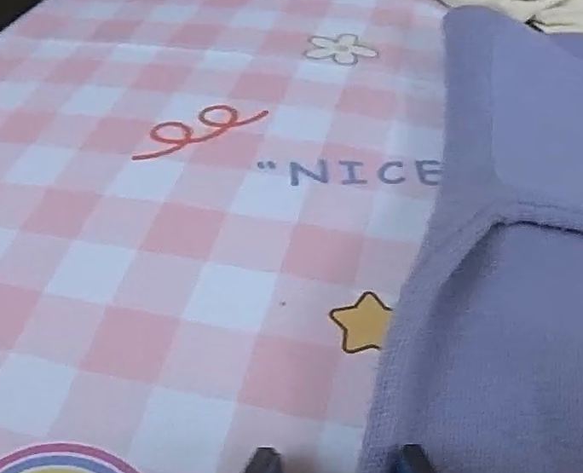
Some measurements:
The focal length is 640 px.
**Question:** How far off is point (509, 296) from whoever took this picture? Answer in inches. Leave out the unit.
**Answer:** 7.8

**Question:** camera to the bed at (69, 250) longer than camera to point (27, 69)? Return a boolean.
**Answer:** false

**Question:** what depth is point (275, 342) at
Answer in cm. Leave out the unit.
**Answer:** 19.5

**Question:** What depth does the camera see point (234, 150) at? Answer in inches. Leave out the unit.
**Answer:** 10.5

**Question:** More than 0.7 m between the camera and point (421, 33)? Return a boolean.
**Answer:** false

